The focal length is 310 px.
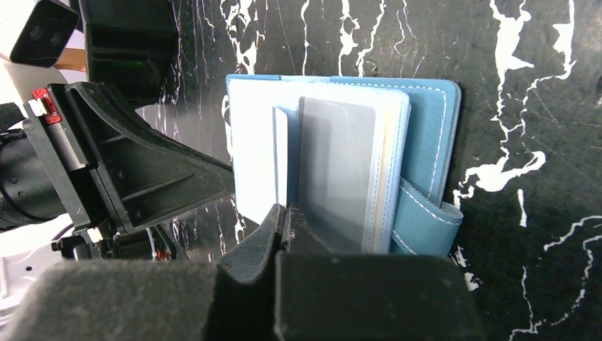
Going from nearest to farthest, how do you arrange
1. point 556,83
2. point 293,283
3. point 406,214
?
point 293,283 → point 556,83 → point 406,214

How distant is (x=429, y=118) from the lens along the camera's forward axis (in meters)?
0.105

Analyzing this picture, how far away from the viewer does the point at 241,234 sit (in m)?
0.260

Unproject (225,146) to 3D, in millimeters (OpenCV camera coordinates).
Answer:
(-64, -23, 259)

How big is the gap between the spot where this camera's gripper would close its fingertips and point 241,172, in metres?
0.066

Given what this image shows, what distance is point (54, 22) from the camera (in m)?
0.188

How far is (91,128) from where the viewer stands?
7.38 inches

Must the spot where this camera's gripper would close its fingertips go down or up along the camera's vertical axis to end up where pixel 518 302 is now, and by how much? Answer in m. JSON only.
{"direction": "down", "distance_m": 0.023}

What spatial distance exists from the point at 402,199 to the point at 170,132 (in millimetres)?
350

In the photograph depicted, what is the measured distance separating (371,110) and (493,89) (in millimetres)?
37

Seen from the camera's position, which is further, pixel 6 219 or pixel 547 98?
pixel 6 219

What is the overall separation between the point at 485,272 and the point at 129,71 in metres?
0.365

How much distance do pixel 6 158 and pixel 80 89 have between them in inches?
2.53

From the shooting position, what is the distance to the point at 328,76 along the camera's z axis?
0.488ft

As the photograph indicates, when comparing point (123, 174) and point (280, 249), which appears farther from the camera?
point (123, 174)

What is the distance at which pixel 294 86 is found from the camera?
0.150 meters

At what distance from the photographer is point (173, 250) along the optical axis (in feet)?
1.547

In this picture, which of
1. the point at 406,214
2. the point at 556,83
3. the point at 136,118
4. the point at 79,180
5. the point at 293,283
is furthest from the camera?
the point at 136,118

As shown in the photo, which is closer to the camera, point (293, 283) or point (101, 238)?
point (293, 283)

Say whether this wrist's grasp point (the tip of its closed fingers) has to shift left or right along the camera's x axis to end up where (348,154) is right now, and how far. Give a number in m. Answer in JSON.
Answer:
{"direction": "right", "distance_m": 0.027}

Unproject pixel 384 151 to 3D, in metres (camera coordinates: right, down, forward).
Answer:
(0.029, -0.008, 0.107)

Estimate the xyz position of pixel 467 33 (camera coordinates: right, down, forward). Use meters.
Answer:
(0.052, -0.044, 0.096)

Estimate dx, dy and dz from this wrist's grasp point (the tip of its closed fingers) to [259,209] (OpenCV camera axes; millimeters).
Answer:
(-19, 5, 46)

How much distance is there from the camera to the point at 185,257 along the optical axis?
16.56 inches

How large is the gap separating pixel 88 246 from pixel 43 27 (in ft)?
1.246

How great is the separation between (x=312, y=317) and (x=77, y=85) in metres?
0.211

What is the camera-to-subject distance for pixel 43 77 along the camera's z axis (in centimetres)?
19.2
